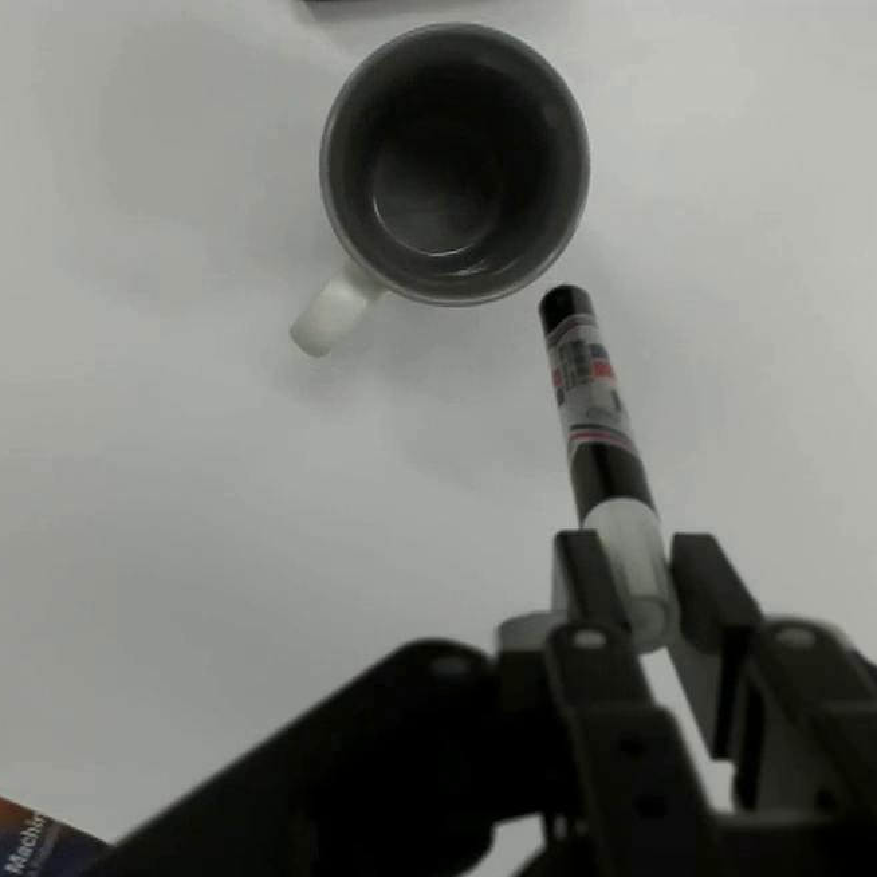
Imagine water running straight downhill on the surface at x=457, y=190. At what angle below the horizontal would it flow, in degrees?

2°

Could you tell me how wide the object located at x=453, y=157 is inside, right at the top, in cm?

7 cm

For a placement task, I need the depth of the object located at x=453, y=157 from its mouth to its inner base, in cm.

12 cm

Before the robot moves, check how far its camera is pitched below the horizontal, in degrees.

78°

